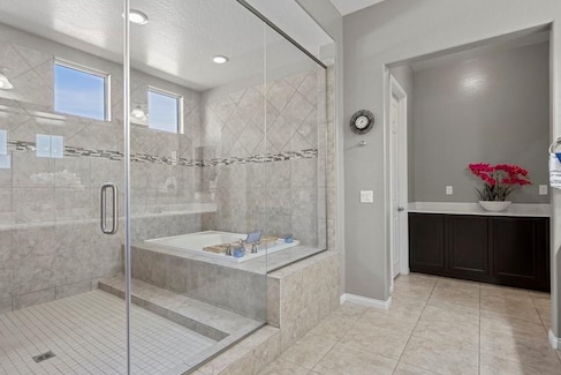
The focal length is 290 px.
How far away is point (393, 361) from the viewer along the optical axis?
196 centimetres

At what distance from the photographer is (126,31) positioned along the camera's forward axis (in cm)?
172

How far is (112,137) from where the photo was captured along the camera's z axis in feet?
7.21

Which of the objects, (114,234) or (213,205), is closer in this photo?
(114,234)

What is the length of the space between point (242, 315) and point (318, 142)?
179 centimetres

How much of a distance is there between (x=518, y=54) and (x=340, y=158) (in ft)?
9.72

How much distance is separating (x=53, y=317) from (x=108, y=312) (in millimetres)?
545

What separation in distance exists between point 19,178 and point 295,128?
2541 millimetres

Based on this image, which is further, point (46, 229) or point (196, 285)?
point (46, 229)

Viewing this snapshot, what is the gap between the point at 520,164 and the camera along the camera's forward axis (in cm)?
386

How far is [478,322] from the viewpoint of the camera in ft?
8.40

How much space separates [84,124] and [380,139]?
272cm

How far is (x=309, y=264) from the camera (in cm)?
247

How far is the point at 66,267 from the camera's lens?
2604 millimetres

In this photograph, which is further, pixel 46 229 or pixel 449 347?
pixel 46 229

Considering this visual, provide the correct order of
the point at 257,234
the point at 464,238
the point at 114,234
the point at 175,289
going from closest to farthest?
the point at 114,234
the point at 175,289
the point at 257,234
the point at 464,238

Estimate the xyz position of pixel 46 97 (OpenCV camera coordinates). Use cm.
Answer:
(-207, -79, 247)

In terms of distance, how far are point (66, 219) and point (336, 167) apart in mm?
2628

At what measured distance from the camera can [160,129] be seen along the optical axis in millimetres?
1918

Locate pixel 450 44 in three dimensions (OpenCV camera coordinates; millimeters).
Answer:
(1441, -1214, 2527)

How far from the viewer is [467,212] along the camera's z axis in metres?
3.77

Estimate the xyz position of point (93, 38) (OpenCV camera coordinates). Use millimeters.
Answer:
(-1409, -1118, 2121)

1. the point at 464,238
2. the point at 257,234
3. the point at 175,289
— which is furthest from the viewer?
the point at 464,238
